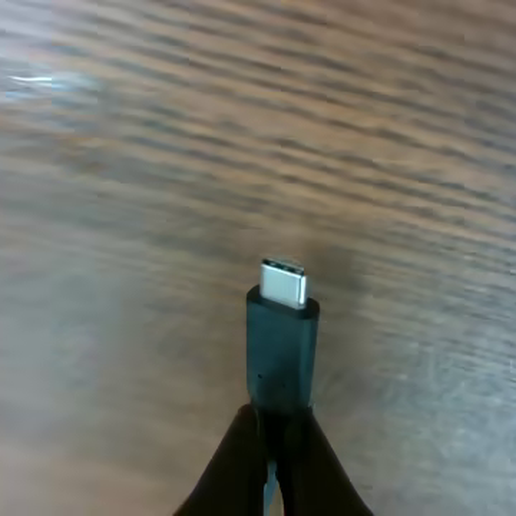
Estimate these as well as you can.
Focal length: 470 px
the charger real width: 1.2 cm
